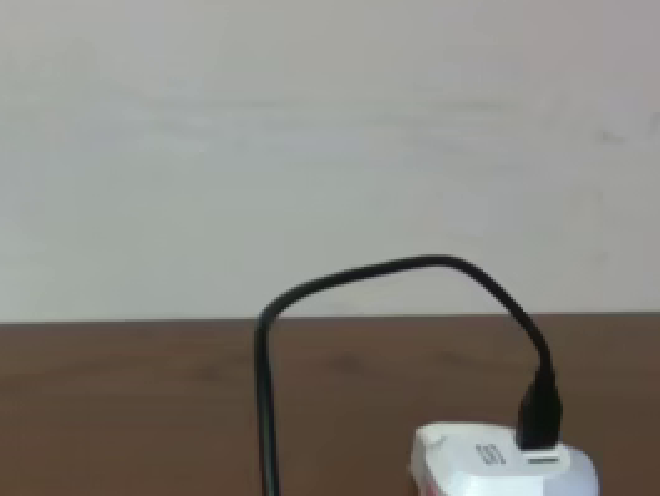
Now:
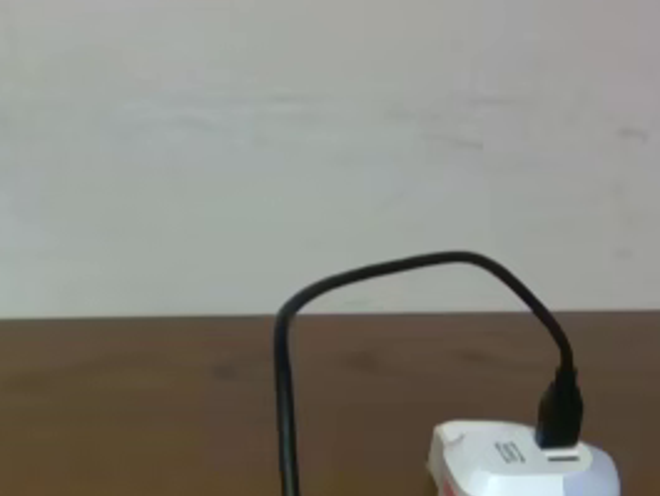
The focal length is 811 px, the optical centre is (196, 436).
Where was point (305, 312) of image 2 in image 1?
[286, 316]
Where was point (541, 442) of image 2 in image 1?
[521, 444]
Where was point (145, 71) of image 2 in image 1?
[127, 75]
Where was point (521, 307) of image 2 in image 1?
[501, 310]
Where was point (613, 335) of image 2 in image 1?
[594, 336]
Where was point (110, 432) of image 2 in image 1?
[93, 436]
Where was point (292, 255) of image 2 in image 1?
[274, 259]
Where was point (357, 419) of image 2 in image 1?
[339, 422]
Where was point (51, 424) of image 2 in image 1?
[33, 429]
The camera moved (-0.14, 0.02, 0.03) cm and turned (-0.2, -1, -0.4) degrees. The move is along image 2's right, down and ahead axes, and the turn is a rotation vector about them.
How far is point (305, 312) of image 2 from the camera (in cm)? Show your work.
Same point in image 1: (286, 316)
Lens distortion: small
With the camera's turn undone = (286, 316) rotated by (0.2, 1, 0.4) degrees = (301, 314)
Disparity in x = 301 - 305 = -4 px, too small to triangulate
Estimated depth ≈ 60.9 cm
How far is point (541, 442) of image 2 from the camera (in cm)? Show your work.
Same point in image 1: (521, 444)
Lens distortion: small
With the camera's turn undone = (521, 444) rotated by (0.2, 1, 0.4) degrees = (537, 444)
Disparity in x = 537 - 541 = -4 px, too small to triangulate
Estimated depth ≈ 34.3 cm
